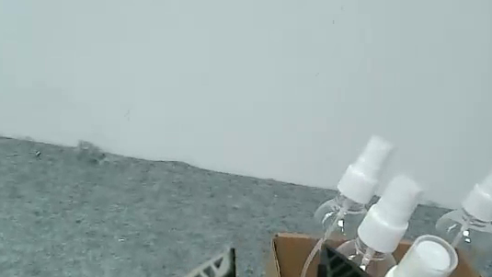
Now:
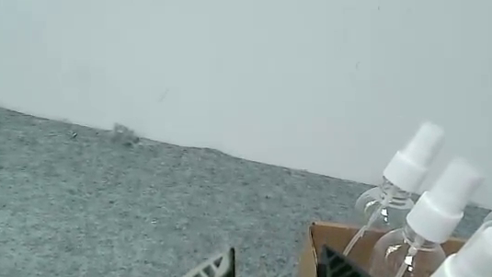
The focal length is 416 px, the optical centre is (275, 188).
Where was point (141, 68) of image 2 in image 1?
[104, 84]
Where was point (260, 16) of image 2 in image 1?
[221, 31]
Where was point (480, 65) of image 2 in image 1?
[433, 73]
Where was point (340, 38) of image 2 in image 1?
[300, 50]
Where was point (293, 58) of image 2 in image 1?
[256, 70]
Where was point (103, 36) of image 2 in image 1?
[64, 53]
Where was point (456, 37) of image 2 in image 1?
[410, 47]
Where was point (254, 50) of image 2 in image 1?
[216, 63]
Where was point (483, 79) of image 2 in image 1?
[437, 86]
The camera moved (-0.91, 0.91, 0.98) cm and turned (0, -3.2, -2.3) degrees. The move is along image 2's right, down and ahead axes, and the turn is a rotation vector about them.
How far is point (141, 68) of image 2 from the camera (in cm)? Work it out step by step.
Match in image 1: (104, 84)
Lens distortion: small
With the camera's turn undone = (104, 84) rotated by (0, 3.2, 2.3) degrees = (135, 80)
Parallax in y = 80 - 68 = 12 px
Pixels from centre = 80 - 188 = -108 px
Depth = (focal length * move down - pixels from centre * move ahead) / parallax = (416 * 0.91 - (-108) * 0.98) / 12 = (378.56 - (-105.84)) / 12 = 484.4 / 12 = 40.4 cm
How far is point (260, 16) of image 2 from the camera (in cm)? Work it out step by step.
Match in image 1: (221, 31)
Lens distortion: small
With the camera's turn undone = (221, 31) rotated by (0, 3.2, 2.3) degrees = (251, 30)
Parallax in y = 30 - 16 = 14 px
Pixels from centre = 30 - 188 = -158 px
Depth = (focal length * move down - pixels from centre * move ahead) / parallax = (416 * 0.91 - (-158) * 0.98) / 14 = (378.56 - (-154.84)) / 14 = 533.4 / 14 = 38.1 cm
